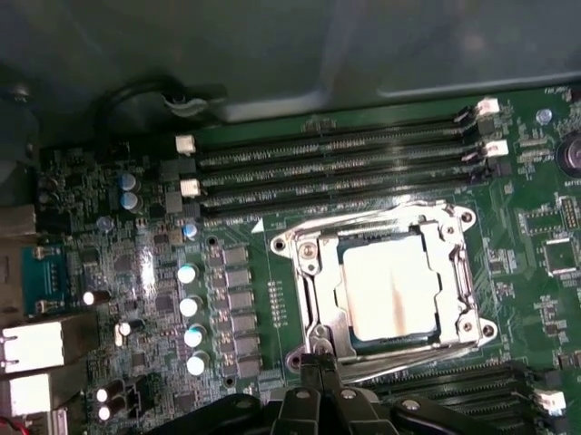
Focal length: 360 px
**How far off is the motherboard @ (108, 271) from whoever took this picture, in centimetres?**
17.1

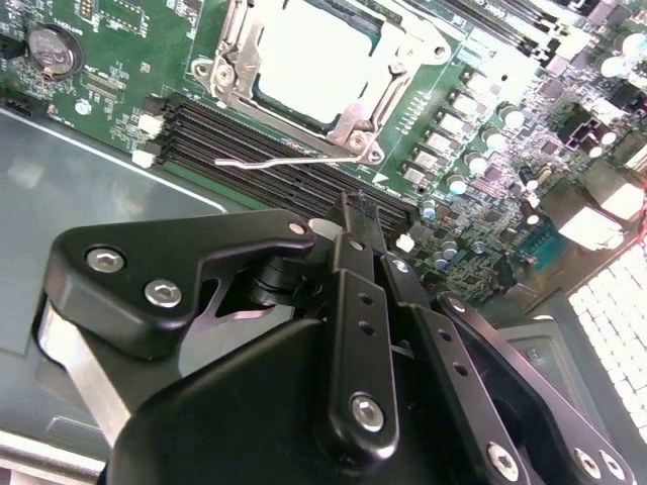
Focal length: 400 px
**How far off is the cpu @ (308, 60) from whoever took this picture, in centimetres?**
17.4

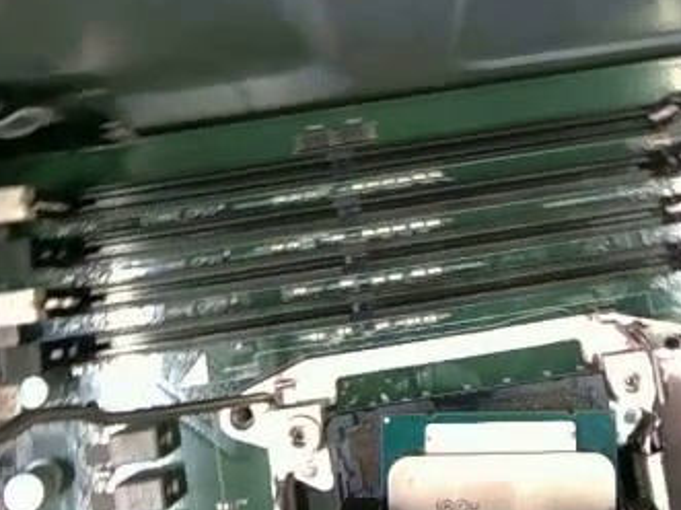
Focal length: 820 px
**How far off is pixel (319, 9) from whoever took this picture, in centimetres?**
12.7

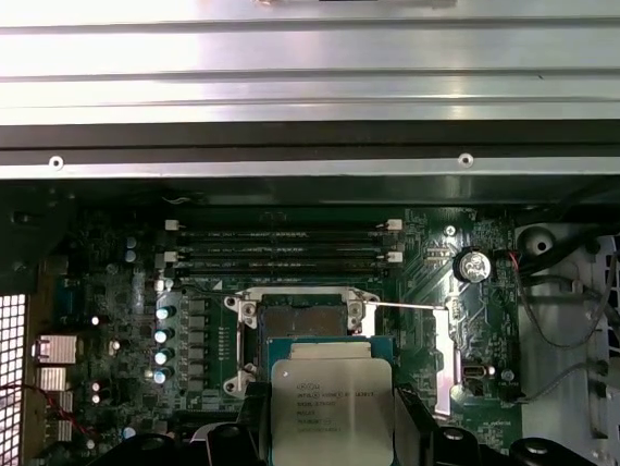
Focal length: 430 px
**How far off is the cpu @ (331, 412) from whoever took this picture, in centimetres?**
15.1

